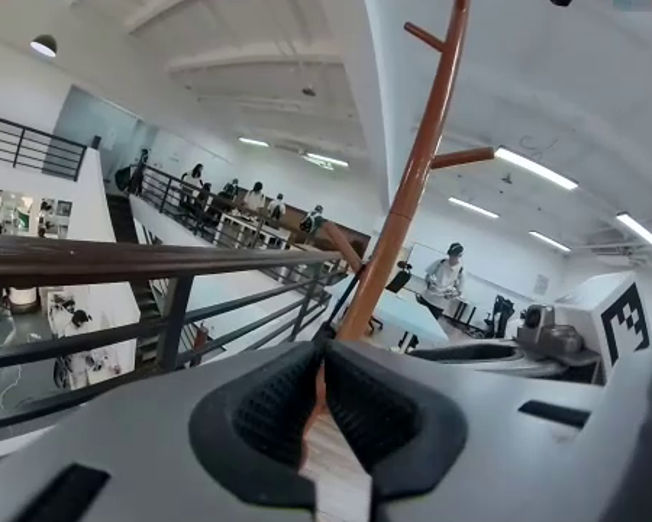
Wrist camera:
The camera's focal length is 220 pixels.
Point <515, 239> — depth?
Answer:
About 5.03 meters
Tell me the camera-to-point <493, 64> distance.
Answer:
About 1.66 meters
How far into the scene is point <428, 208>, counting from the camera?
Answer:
About 5.81 meters
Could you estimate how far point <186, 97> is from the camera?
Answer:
About 4.37 meters
